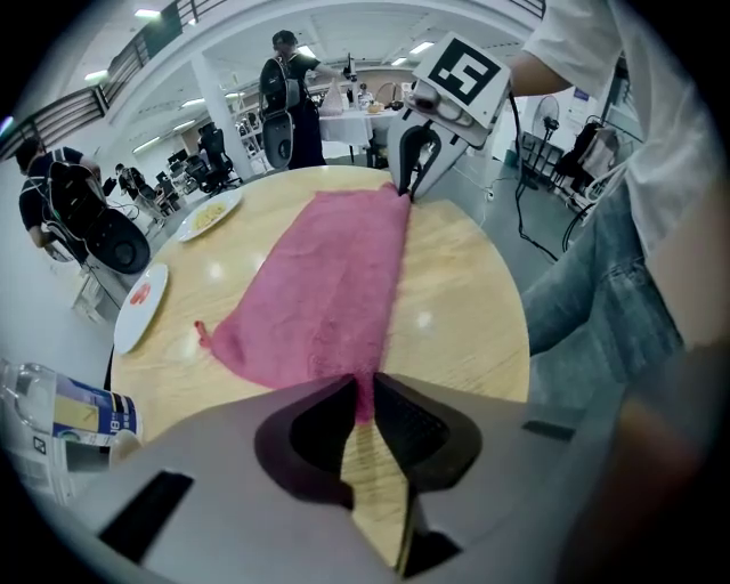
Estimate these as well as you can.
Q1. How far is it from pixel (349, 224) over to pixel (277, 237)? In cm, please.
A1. Approximately 9.2 centimeters.

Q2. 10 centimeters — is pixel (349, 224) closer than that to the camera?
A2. No.

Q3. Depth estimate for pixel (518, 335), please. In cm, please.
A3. Approximately 11.8 centimeters.

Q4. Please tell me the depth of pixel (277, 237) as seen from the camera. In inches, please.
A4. Approximately 7.8 inches.

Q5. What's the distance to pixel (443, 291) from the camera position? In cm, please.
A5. Approximately 14.6 centimeters.

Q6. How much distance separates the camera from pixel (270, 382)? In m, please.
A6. Approximately 0.109 meters.

